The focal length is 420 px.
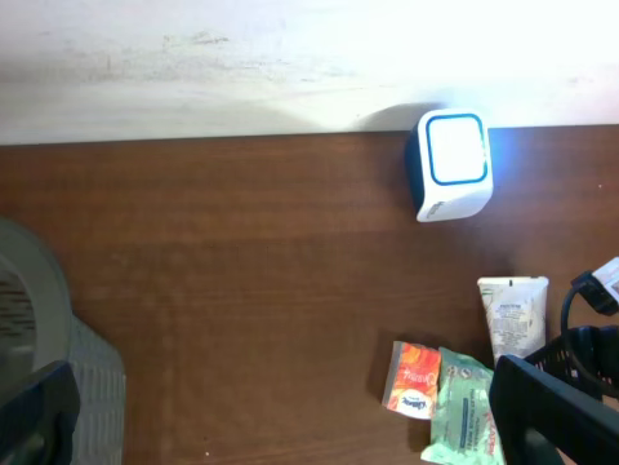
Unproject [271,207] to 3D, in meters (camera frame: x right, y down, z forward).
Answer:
(-0.051, -0.033, 0.557)

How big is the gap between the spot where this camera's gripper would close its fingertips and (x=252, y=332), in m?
0.415

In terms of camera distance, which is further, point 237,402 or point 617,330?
point 237,402

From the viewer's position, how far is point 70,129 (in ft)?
1.763

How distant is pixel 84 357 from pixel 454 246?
0.450 metres

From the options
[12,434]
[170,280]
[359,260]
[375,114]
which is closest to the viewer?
[12,434]

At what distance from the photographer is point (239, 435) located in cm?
45.5

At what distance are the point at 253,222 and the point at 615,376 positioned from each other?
41.0cm

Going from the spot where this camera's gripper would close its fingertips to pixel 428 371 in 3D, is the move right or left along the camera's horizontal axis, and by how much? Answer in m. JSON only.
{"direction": "right", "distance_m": 0.139}

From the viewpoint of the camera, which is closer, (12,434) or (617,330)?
(12,434)

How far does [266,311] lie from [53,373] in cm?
42.9

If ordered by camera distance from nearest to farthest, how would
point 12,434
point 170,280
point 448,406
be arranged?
point 12,434 < point 448,406 < point 170,280

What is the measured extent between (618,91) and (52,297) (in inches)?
27.69

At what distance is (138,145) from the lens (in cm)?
56.8

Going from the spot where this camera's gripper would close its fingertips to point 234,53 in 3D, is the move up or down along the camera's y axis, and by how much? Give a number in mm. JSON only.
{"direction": "up", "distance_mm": 226}

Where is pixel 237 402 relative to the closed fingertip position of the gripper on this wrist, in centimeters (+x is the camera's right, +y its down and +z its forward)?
(-7.5, 15.7, 37.2)

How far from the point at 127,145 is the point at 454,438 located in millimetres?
543

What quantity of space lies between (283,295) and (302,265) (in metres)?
0.045

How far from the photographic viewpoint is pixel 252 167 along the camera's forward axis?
57.5 cm

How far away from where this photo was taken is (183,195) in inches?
21.63

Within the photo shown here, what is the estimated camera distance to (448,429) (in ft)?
1.495

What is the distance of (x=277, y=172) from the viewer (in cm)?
57.5

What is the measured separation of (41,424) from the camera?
0.079m

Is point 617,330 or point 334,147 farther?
point 334,147

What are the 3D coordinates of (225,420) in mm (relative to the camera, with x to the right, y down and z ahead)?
(-94, 209, 459)

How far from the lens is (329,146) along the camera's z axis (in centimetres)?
59.8

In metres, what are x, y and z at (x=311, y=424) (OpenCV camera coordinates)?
(0.002, 0.215, 0.468)
